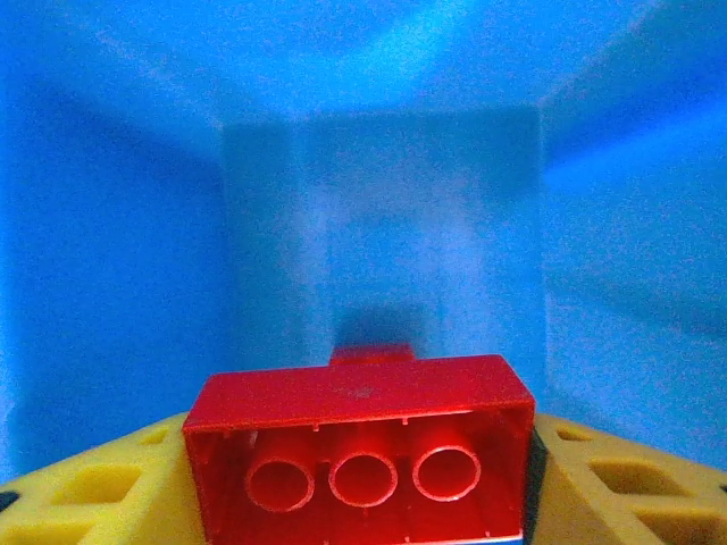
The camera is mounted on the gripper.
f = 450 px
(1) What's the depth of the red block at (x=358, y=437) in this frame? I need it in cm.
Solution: 8.0 cm
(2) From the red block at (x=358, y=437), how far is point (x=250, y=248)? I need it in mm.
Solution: 115 mm
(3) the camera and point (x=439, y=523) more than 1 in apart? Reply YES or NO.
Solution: YES
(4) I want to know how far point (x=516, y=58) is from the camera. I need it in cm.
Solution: 13.7 cm
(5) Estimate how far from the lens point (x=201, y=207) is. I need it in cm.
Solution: 15.8 cm
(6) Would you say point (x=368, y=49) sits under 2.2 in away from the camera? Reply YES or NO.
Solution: NO
